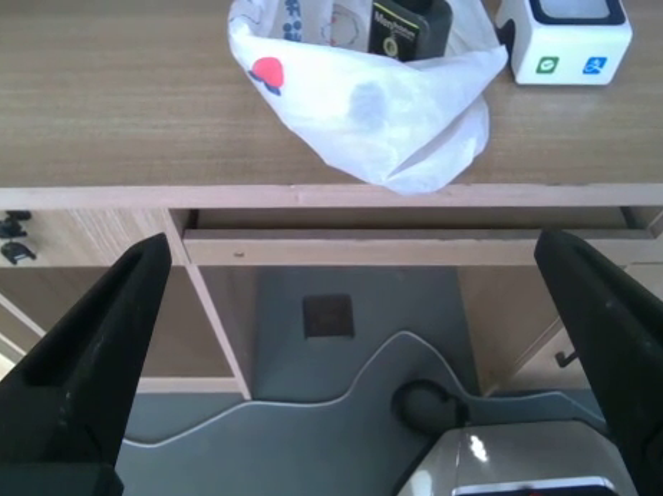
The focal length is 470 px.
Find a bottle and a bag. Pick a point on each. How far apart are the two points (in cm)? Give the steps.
Bottle: pixel (411, 22), depth ≈ 37.0 cm
Bag: pixel (388, 115), depth ≈ 34.7 cm
Difference in the image plane ≈ 8.6 cm
Depth difference = 37.0 - 34.7 = 2.3 cm
Straight-line distance = √(difference in the image plane² + depth difference²) = √(8.6² + 2.3²) = 8.9 cm
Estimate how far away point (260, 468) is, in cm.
95.2
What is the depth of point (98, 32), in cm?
52.6
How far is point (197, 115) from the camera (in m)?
0.450
